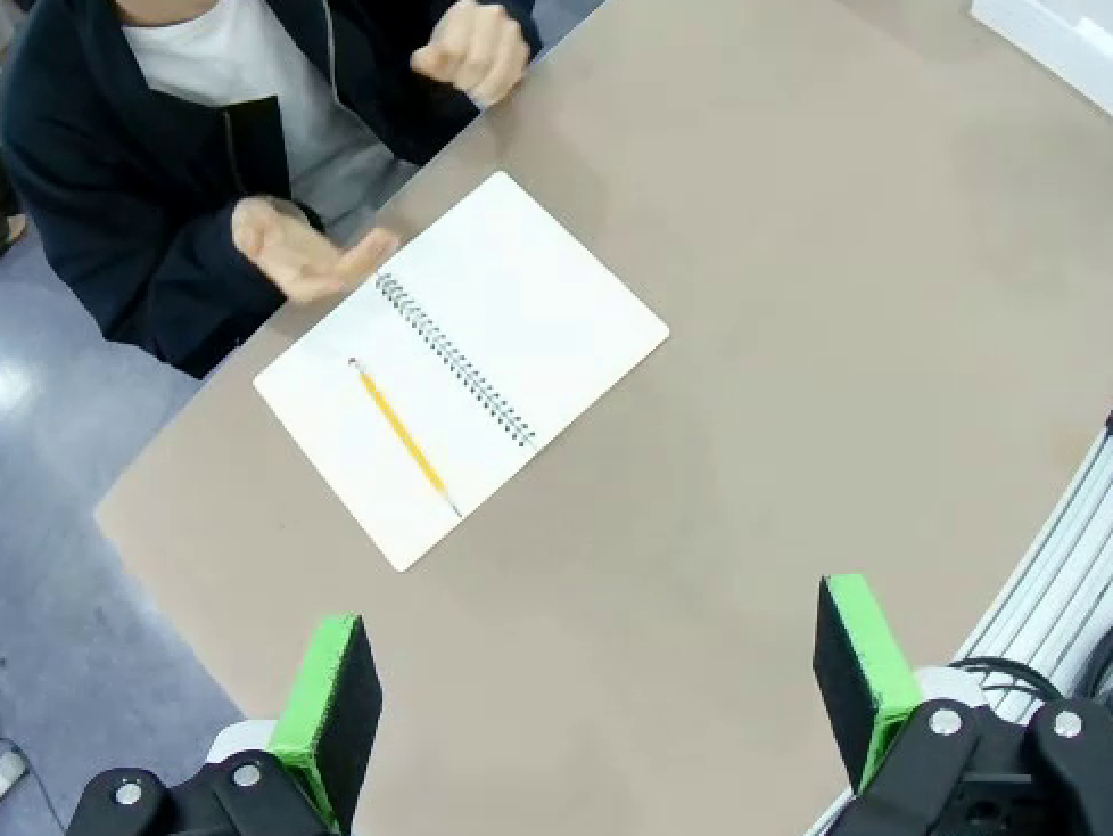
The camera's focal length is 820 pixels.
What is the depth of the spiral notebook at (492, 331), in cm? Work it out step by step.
Physical span ≈ 27.8 cm
Endpoints: (326, 478), (586, 250)
Apparent span = sqrt((586 - 326)^2 + (478 - 250)^2) = 346 px
Depth = focal length * physical span / apparent span = 820 * 27.8 / 346 = 65.9 cm
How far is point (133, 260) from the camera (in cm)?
67.3
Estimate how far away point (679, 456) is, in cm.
60.5
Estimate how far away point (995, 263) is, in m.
0.614
